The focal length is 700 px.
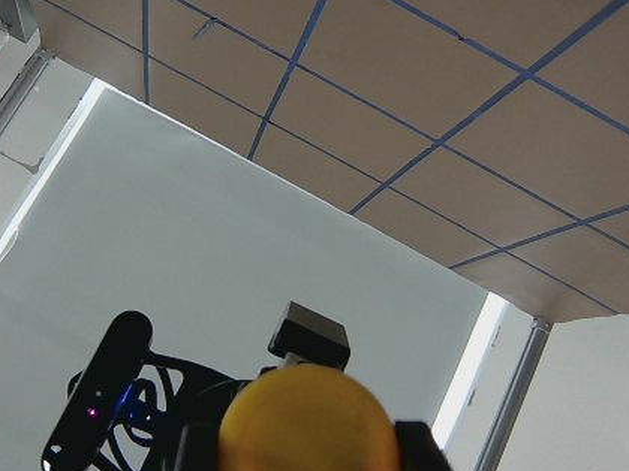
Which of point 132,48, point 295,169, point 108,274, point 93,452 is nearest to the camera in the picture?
point 93,452

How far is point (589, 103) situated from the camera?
31.02 inches

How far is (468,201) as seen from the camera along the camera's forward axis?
1154 mm

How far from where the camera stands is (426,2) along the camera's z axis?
2.438 ft

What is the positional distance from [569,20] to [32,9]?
950mm

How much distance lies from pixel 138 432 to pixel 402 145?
0.780m

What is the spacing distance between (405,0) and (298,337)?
0.589 meters

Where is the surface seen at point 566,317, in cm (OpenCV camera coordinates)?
(50.8, 16.6, 146.3)

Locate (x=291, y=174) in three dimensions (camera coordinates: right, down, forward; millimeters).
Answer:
(-47, -124, 1408)

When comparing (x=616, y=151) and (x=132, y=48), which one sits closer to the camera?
(x=616, y=151)

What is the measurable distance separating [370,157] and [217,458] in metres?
1.037

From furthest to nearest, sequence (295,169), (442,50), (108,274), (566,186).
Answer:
(108,274) > (295,169) > (566,186) > (442,50)

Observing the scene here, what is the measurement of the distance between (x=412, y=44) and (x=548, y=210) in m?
0.379

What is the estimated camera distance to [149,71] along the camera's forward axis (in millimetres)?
1244

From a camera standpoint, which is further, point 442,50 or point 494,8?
point 442,50

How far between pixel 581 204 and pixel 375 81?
0.337 meters

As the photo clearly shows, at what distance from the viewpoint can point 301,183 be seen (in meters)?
1.427

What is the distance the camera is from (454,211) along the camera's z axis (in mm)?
1217

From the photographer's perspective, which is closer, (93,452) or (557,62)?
(93,452)

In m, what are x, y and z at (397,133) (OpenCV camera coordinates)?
(0.123, -0.152, 1.045)

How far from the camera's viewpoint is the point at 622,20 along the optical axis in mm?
651

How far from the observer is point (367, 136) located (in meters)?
1.099

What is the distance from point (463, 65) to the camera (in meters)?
0.818
